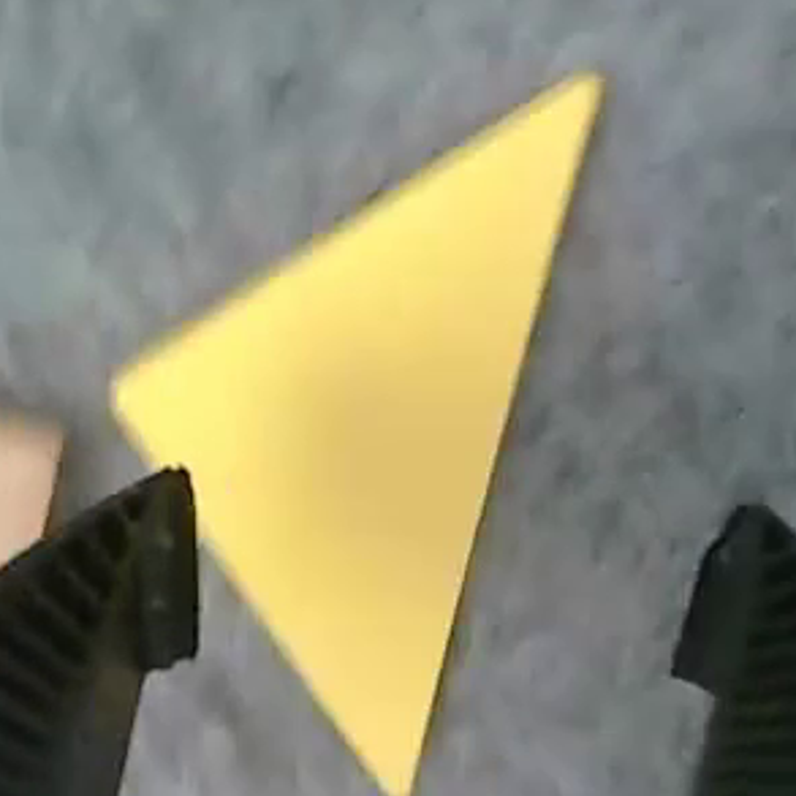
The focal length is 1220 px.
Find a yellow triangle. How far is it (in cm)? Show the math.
Position in the image: (332, 403)
Opposite edges: (158, 348), (499, 440)
Size in pixels = sqrt((499 - 158)**2 + (440 - 348)**2) = 353 px
Real size ~ 4.6 cm
Distance = focal length * real size / size in pixels = 1220 * 4.6 / 353 = 15.9 cm
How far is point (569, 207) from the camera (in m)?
0.157
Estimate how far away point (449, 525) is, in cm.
16.1
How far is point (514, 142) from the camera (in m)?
0.150
